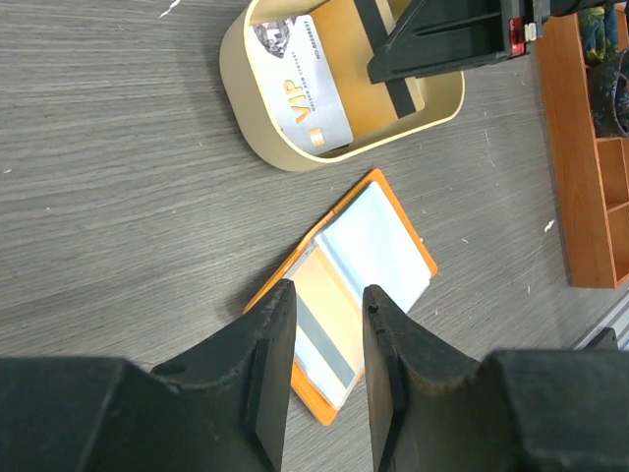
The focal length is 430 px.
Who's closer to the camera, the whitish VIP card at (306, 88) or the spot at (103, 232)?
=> The spot at (103, 232) is closest.
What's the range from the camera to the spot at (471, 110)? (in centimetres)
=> That's 40.5 centimetres.
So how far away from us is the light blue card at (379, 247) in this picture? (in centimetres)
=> I'd estimate 30.9 centimetres.
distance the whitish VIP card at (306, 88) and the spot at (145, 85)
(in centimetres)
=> The distance is about 9.8 centimetres.
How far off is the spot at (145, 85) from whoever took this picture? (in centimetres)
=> The camera is 23.1 centimetres from the spot at (145, 85).
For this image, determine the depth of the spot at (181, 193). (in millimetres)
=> Roughly 239 millimetres from the viewpoint.
